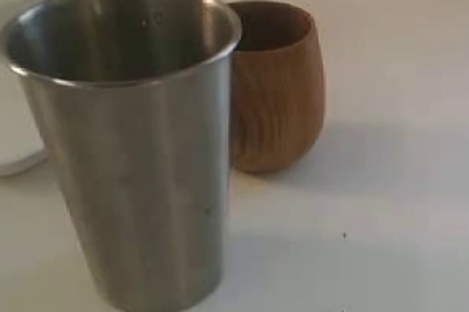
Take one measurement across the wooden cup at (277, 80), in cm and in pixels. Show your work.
True size: about 8.9 cm
Opposite edges: (276, 1), (279, 169)
Size in pixels = sqrt((279 - 276)^2 + (169 - 1)^2) = 168 px
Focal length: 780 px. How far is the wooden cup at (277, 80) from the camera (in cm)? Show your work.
Distance from the camera = focal length * true size / size in pixels = 780 * 8.9 / 168 = 41.3 cm
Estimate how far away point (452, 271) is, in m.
0.371
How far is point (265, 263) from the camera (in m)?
0.375
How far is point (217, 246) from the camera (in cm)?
34.1
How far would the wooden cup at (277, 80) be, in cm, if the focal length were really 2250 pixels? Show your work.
Distance from the camera = focal length * true size / size in pixels = 2250 * 8.9 / 168 = 119.2 cm
